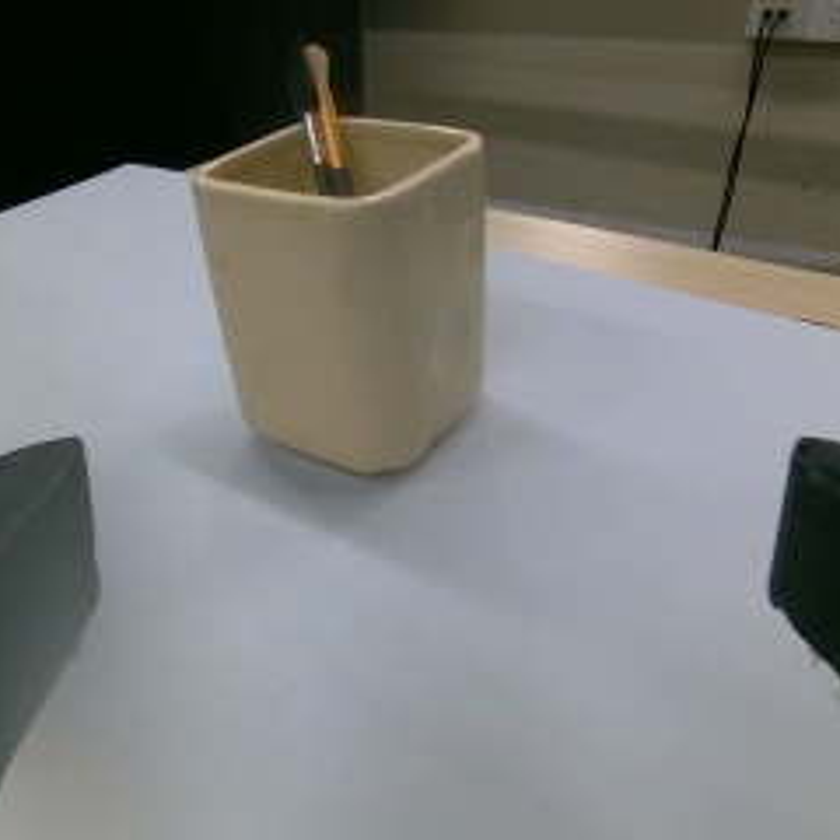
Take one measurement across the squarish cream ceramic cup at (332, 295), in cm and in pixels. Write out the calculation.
True span: about 9.8 cm
Edge pixels: (215, 295), (484, 295)
Span in the image = 484 - 215 = 269 px
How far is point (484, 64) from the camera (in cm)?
151.1
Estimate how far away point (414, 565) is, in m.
0.25
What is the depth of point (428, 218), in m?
0.24
